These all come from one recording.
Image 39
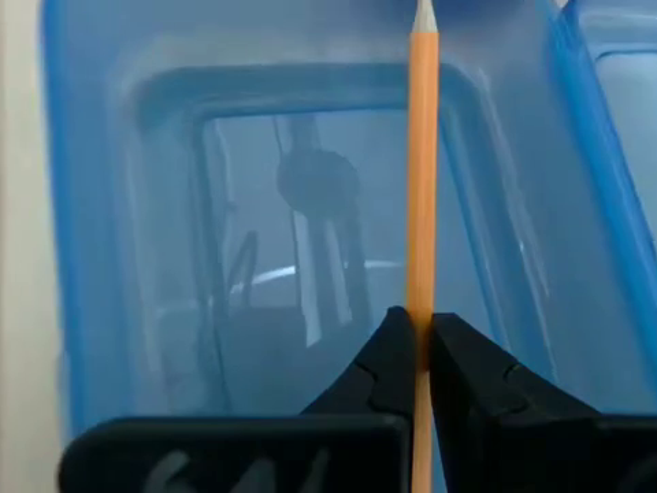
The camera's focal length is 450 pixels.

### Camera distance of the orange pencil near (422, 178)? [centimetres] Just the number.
9.4

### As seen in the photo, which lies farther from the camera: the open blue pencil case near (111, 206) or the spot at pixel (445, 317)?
open blue pencil case near (111, 206)

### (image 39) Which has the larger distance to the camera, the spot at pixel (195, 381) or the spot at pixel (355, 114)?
spot at pixel (355, 114)

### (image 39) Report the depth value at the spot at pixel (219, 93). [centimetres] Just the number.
14.3

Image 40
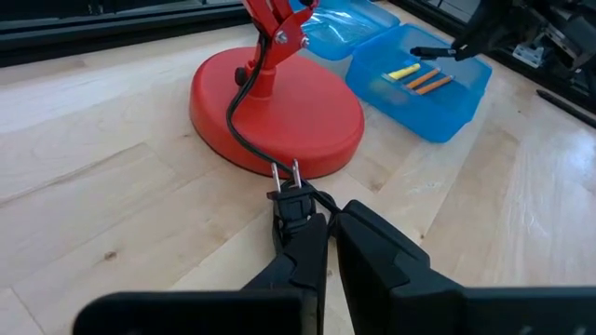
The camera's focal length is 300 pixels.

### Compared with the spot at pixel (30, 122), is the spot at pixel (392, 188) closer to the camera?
no

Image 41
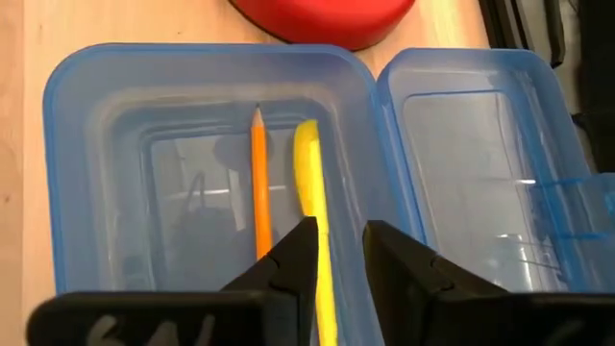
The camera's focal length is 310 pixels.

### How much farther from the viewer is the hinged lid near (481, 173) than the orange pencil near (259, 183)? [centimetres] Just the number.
5.3

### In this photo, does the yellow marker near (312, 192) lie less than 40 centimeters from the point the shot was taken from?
yes

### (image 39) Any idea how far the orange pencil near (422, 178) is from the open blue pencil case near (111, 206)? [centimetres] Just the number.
8.9

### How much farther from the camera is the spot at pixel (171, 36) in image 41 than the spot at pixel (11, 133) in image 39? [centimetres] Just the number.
3.5

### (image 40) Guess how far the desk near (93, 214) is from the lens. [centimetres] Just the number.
16.3

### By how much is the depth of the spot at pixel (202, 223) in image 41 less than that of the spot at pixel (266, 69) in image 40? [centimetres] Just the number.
6.4

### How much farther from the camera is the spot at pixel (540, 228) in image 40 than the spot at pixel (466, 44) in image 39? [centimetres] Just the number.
10.9

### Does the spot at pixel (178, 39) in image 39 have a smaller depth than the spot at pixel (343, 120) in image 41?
yes

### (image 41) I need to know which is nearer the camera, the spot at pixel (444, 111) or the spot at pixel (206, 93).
spot at pixel (206, 93)

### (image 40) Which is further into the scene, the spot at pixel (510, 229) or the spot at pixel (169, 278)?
spot at pixel (510, 229)

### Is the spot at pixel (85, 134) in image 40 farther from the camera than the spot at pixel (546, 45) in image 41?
no

